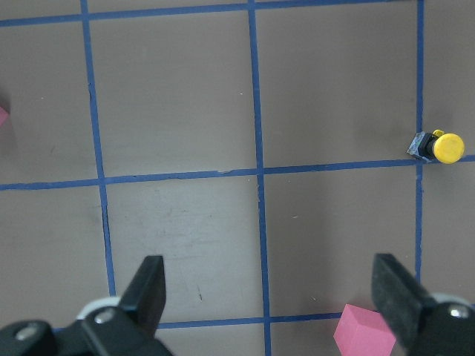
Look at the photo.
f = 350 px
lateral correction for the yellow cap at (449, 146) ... right
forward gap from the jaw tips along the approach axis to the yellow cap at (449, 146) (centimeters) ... 29.7
